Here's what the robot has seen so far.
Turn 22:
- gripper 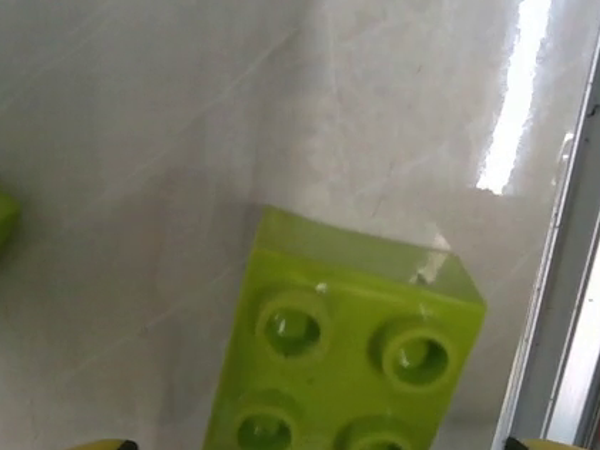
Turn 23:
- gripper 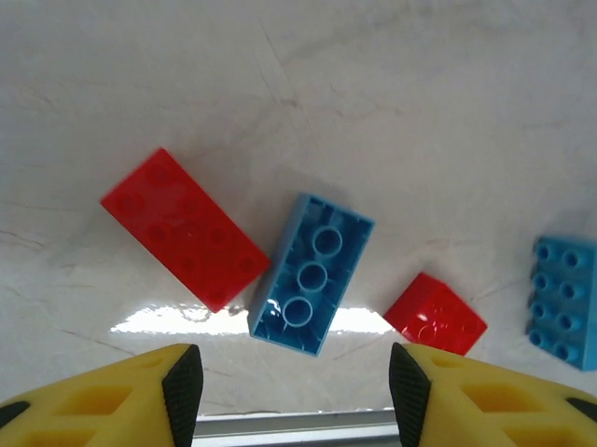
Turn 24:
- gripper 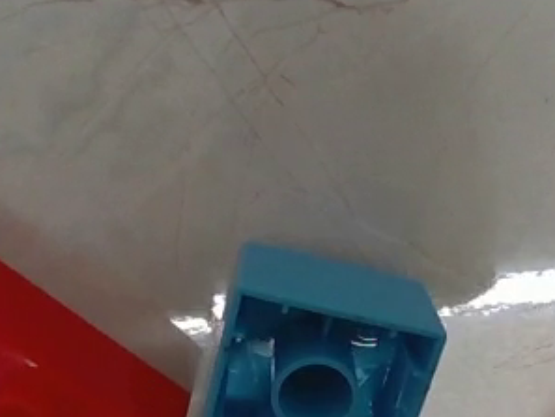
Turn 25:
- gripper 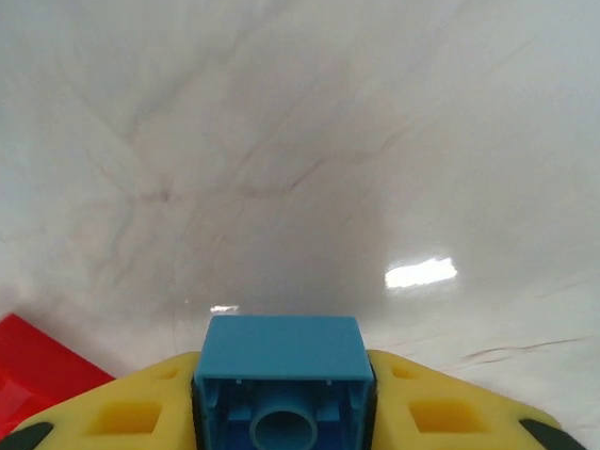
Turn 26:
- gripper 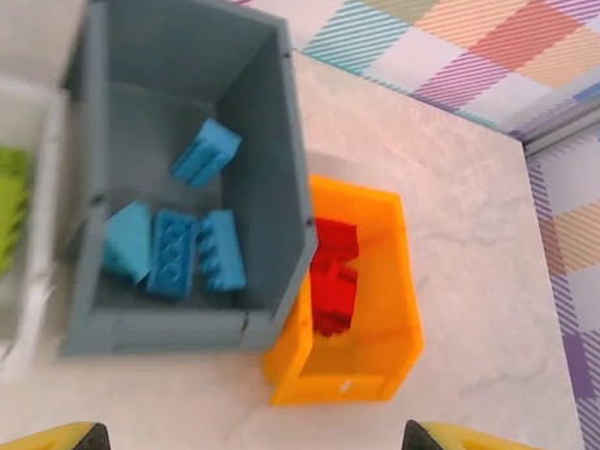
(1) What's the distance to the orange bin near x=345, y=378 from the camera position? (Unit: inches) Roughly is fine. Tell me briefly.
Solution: 16 inches from the camera.
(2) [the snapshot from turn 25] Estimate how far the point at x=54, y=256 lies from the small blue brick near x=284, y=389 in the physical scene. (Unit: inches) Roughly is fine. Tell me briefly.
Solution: Around 3 inches.
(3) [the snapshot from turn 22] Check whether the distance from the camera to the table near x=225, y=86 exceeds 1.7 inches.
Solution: Yes.
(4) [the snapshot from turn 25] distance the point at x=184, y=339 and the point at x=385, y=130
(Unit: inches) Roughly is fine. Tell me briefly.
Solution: Approximately 3 inches.
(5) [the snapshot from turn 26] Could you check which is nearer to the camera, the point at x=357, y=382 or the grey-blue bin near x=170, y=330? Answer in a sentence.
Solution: The grey-blue bin near x=170, y=330 is the nearer one.
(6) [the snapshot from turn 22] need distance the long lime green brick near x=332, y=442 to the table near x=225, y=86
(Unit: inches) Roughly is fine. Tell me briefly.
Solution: Best guess: 2 inches.
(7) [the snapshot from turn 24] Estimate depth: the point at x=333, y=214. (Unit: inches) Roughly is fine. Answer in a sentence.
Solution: I'd estimate 5 inches.
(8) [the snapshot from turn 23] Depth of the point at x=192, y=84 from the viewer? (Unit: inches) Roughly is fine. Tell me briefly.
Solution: Roughly 6 inches from the viewpoint.
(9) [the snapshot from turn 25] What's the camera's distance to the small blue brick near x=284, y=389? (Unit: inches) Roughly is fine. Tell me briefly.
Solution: Looks like 3 inches.
